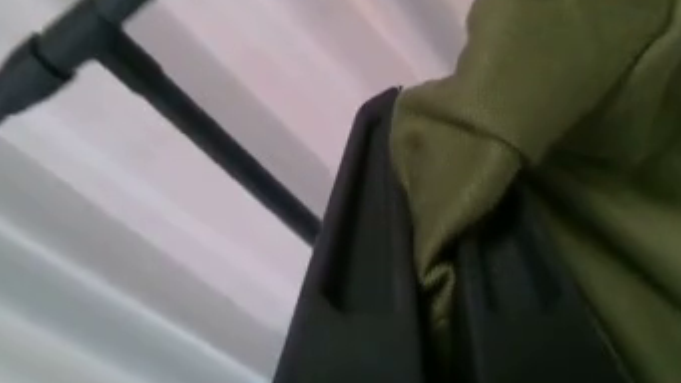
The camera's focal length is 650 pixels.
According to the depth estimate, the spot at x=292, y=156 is 133 centimetres from the camera.
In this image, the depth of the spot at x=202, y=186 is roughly 132 centimetres.
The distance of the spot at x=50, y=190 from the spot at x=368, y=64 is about 64 centimetres.
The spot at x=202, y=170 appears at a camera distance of 128 centimetres.
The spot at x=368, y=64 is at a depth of 123 centimetres.
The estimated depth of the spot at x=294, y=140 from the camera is 132 centimetres.
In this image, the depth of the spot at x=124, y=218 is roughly 132 centimetres.
